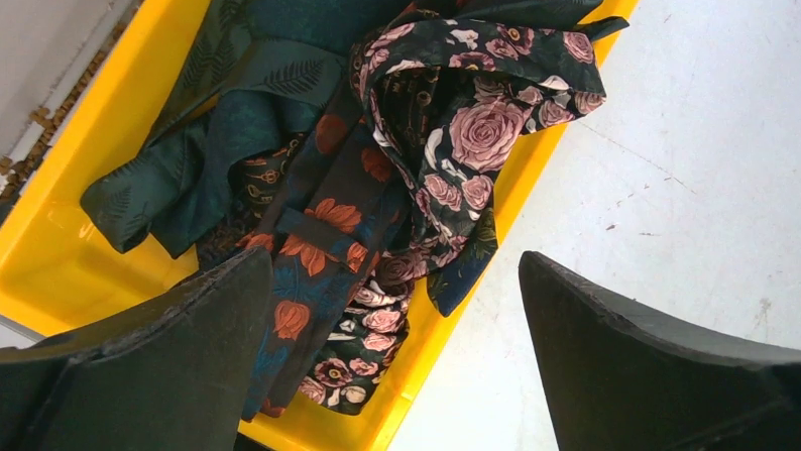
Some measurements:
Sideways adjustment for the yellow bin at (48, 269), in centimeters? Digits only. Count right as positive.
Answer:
-21.0
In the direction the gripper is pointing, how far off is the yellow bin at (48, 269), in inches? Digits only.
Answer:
2.2
